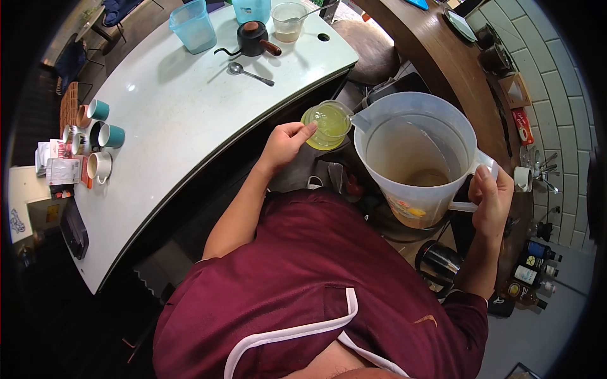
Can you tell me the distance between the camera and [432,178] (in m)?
0.349

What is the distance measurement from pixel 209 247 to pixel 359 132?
1.109 feet

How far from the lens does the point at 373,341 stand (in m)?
0.126

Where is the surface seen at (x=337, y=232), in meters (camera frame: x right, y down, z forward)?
(0.051, 0.060, 0.308)

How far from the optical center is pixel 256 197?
1.140 ft

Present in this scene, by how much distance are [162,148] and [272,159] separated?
32.4 centimetres

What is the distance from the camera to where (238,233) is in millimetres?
329

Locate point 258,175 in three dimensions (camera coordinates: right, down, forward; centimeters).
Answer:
(-8.4, -3.5, 33.7)

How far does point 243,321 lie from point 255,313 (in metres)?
0.015

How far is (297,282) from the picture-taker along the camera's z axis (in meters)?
0.183

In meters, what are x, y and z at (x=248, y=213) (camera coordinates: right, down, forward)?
(-0.105, 0.032, 0.339)

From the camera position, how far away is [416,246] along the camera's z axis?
0.734 meters

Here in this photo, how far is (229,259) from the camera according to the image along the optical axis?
0.773ft

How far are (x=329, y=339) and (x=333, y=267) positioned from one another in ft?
0.319

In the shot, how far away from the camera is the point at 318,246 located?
10.25 inches

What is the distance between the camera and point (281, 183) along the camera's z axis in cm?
142.7
